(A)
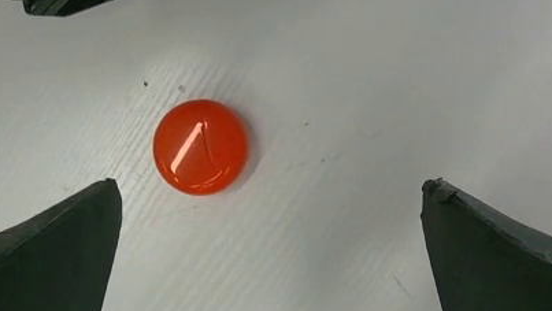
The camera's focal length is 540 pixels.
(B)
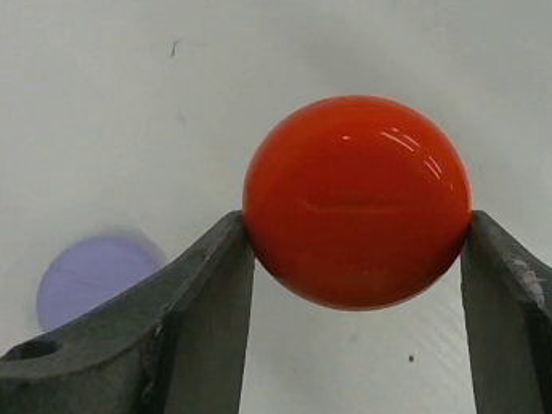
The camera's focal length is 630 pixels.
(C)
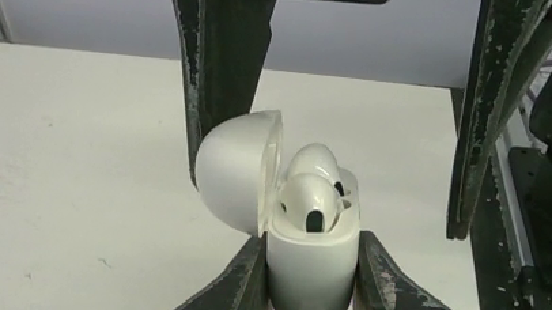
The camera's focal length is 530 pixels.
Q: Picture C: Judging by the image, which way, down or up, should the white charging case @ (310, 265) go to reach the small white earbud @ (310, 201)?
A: Up.
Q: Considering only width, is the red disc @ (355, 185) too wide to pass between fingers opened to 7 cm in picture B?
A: No.
